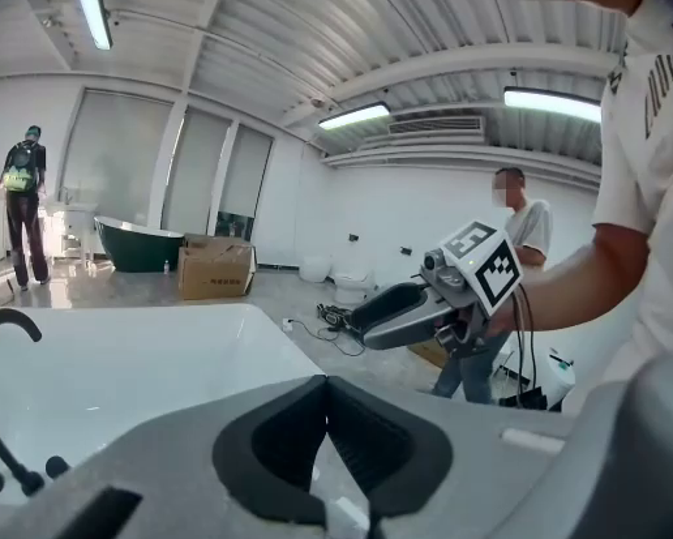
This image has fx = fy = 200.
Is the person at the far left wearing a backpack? Yes, that person has a backpack on.
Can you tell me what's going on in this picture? A gripper camera looks out over a bright white room with bathroom fixtures, where a person in a white shirt holds another gripper bearing black-and-white markers while other people stand farther back.
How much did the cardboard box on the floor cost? I can't tell its price from the photo.
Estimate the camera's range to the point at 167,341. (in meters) 0.68 metres
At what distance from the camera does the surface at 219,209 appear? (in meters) 3.22 metres
